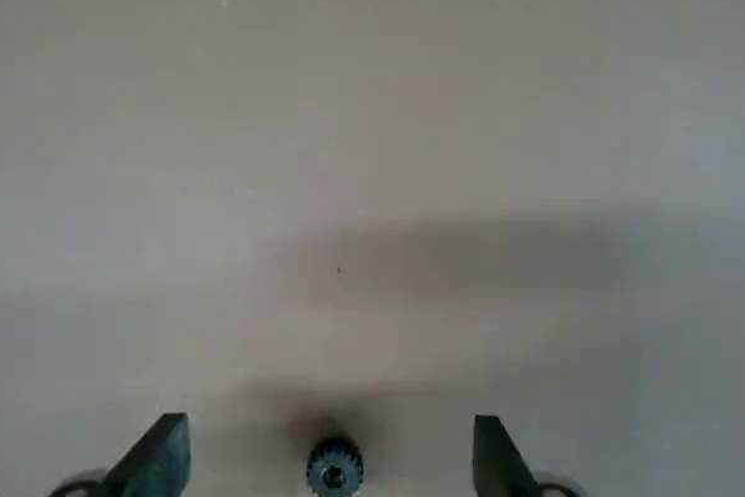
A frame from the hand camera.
the gear seen at (333,469) ahead of fingertips along the gripper's pointing direction: 1in
